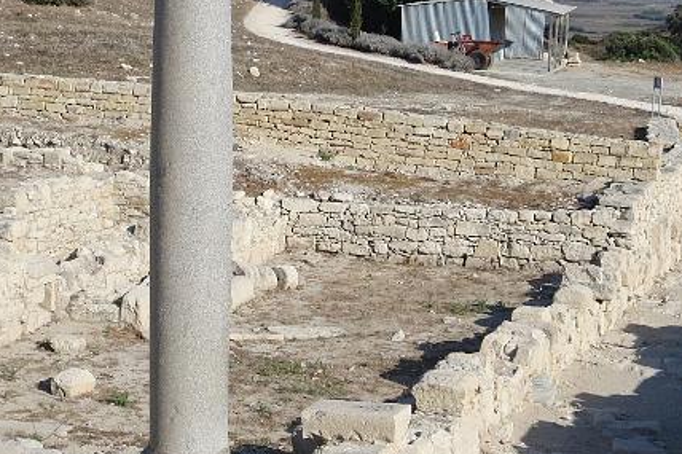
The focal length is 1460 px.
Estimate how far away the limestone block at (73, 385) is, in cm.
1095.3
